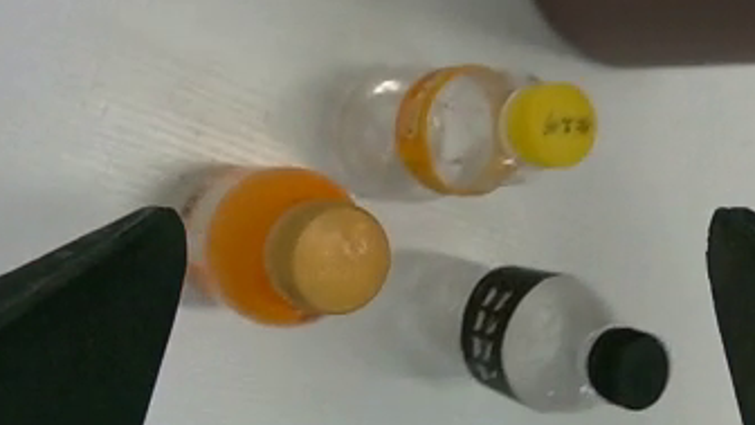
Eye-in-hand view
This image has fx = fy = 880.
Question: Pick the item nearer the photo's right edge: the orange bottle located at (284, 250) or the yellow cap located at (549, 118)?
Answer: The yellow cap

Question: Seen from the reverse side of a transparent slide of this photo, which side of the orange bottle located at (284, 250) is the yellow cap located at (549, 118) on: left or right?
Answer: Left

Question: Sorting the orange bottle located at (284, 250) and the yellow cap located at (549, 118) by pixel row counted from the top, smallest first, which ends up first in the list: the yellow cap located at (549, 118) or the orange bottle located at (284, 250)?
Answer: The yellow cap

